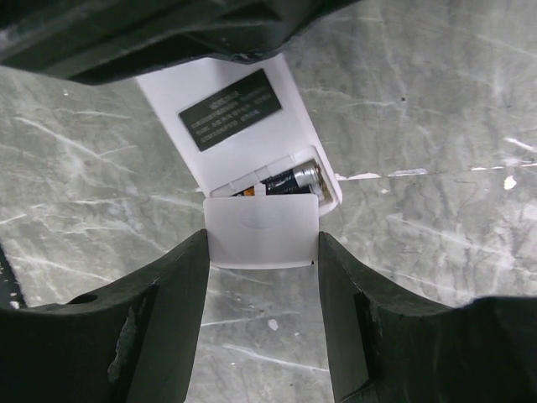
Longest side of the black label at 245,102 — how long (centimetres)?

approximately 3.6 centimeters

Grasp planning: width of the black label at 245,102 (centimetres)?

approximately 1.6 centimeters

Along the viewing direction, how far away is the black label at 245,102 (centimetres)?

approximately 12.5 centimeters

